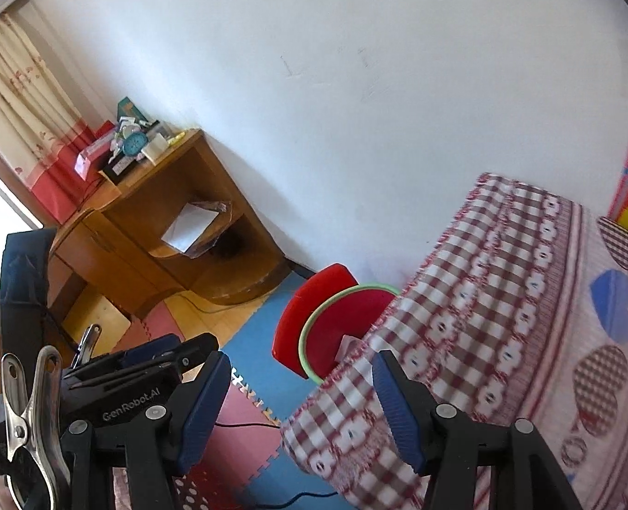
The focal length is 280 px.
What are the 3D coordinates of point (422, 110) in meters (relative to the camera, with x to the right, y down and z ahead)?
(0.146, -0.198, 0.329)

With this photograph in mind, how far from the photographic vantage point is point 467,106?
278 millimetres

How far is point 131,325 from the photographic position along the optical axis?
1.626 metres

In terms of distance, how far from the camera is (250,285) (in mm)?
1298

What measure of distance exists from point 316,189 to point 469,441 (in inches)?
25.80

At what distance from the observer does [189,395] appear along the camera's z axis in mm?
79

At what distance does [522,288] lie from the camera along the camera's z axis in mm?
215

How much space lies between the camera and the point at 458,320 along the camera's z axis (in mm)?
224

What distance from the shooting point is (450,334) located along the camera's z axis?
0.718 ft

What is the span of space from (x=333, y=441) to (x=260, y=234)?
1.022 metres

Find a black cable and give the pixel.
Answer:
(256,507)

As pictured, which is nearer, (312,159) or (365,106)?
(365,106)

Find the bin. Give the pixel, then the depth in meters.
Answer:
(338, 323), 0.666 meters

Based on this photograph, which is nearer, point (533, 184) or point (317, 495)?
point (533, 184)

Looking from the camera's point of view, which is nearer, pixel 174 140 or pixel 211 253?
pixel 174 140

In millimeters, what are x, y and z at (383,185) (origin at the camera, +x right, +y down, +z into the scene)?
(129, -131, 509)

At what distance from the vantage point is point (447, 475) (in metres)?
0.048

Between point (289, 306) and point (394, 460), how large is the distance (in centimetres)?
49.8

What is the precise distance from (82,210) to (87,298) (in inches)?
30.59
